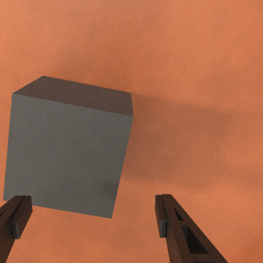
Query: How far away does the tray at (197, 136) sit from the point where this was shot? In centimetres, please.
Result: 17.6 centimetres
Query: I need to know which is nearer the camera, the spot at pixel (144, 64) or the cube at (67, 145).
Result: the cube at (67, 145)
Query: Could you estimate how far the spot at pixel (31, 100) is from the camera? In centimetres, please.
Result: 11.9 centimetres
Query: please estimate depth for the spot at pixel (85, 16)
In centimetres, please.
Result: 15.5 centimetres
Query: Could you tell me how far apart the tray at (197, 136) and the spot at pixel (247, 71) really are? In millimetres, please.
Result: 43 millimetres
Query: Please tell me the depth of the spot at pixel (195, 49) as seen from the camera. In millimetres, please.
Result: 161 millimetres
